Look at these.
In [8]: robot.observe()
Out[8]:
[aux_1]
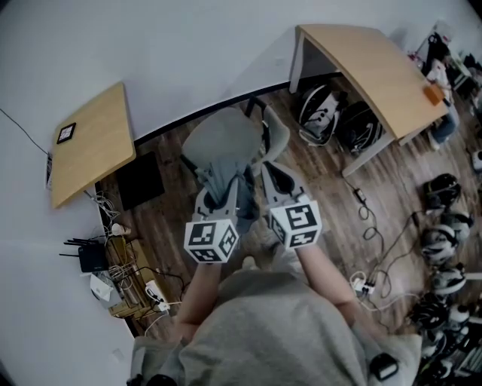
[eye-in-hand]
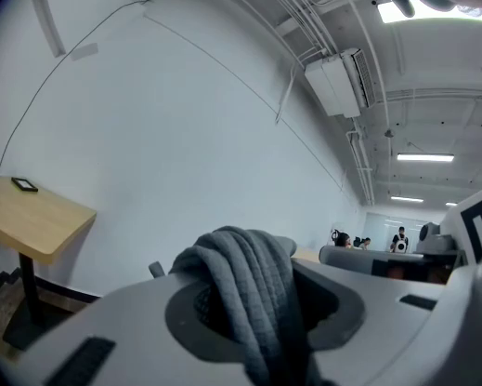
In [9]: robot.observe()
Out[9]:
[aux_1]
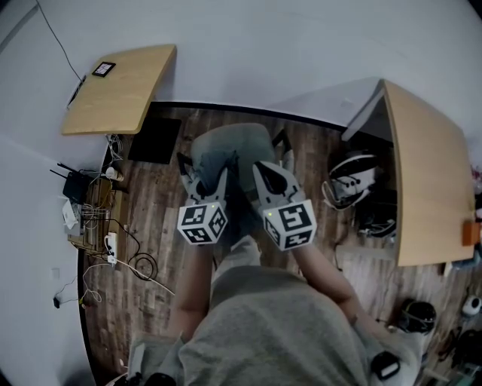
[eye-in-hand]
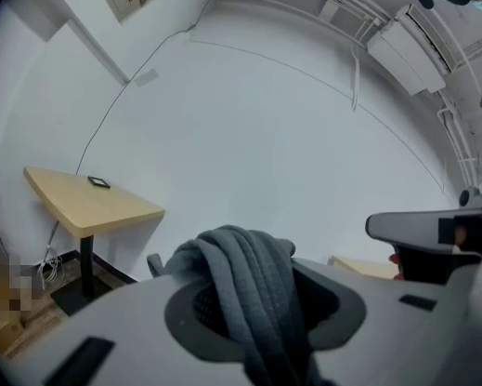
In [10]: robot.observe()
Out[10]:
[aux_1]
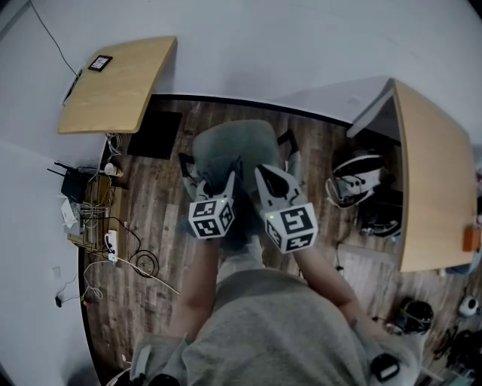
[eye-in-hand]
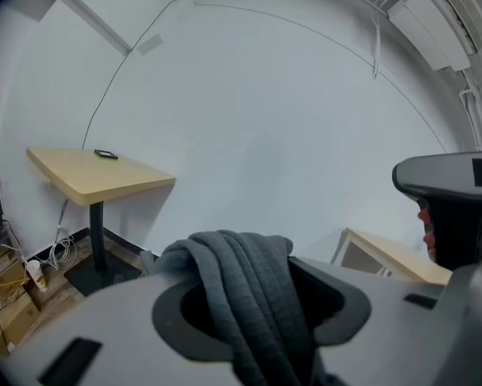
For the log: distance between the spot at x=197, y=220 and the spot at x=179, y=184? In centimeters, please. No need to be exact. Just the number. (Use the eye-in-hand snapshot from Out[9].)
23
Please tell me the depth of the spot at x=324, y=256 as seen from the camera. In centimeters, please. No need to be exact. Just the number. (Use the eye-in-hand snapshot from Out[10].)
84
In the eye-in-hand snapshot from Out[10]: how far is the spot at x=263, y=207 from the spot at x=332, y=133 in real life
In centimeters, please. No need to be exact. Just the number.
61
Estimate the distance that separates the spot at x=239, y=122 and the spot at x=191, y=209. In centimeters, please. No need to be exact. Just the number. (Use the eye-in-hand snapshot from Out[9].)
59
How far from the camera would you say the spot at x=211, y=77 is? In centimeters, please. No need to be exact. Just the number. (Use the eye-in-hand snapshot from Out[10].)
67
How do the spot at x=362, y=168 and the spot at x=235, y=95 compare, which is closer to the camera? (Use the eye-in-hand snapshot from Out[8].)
spot at x=235, y=95
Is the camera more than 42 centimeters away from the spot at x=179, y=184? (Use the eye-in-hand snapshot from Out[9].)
Yes
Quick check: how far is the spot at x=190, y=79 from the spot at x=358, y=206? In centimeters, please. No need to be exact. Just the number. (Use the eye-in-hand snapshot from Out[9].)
152
